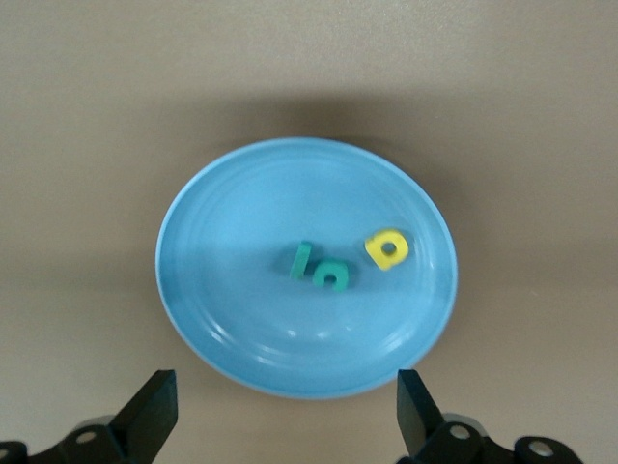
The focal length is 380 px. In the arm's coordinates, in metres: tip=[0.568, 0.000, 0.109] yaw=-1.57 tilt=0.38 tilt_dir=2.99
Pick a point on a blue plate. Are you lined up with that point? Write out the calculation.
Blue plate: pixel (288, 337)
Where the gripper would land: (304, 263)
Offset right in the picture ~ -0.015 m
Offset up in the picture ~ -0.069 m
Picture right, in the arm's axes = (cos(yaw), sin(yaw)) = (cos(-1.57), sin(-1.57)) = (0.001, -1.000)
Picture up, in the arm's axes = (-sin(yaw), cos(yaw)) = (1.000, 0.001)
Move = offset right * picture right + offset up * picture up = -0.015 * (0.001, -1.000) + (-0.069) * (1.000, 0.001) = (-0.069, 0.015) m
Goal = tip + move = (0.568, 0.000) + (-0.069, 0.015) = (0.499, 0.015) m
Length of the move = sqrt((-0.069)**2 + 0.015**2) = 0.071 m
Lined up (within 0.02 m)? 0.071 >= 0.02, so no
